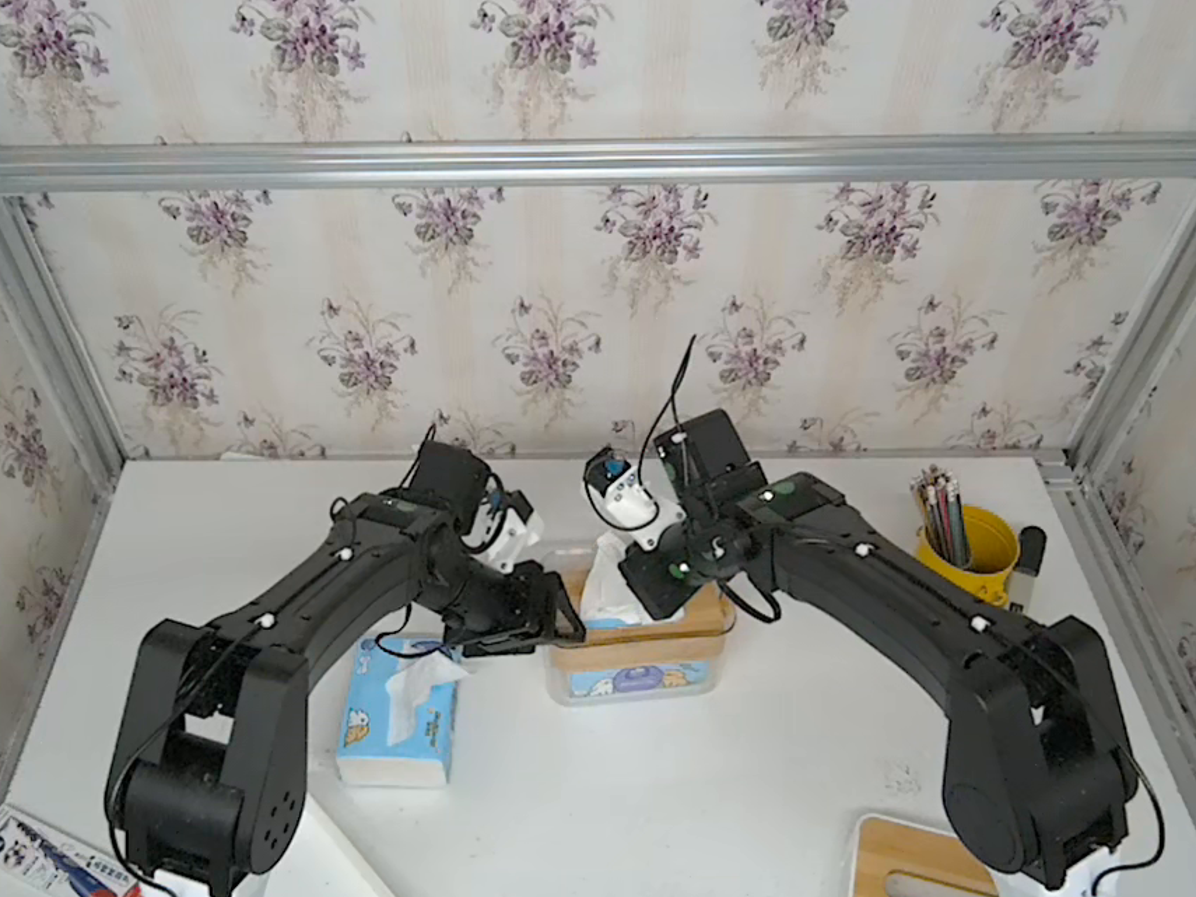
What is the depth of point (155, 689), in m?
0.556
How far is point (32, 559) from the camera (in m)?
1.101
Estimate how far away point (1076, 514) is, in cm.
121.6
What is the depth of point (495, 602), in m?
0.863
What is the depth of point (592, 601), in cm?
98.8
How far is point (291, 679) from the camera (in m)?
0.546
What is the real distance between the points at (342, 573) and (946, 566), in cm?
61.0
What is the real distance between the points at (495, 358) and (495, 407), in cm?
5.9
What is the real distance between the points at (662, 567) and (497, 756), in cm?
25.5
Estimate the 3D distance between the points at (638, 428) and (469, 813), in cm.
52.6
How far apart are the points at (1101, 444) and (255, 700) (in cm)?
109.2
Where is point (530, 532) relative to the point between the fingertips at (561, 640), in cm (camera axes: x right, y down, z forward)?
-2.8, -10.1, -2.1
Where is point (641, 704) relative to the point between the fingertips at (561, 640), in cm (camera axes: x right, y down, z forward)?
7.8, 6.7, 4.5
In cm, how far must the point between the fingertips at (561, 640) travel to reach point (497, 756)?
12.8
